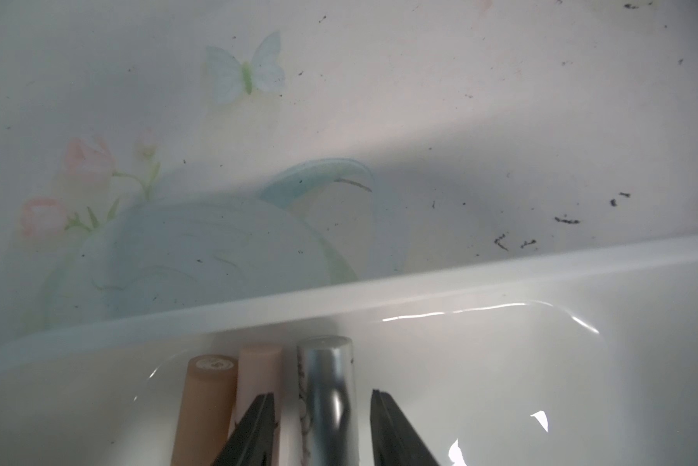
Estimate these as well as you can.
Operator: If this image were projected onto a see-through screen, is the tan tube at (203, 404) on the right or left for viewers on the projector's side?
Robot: left
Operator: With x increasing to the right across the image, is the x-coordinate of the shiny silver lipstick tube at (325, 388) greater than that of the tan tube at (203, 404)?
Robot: yes
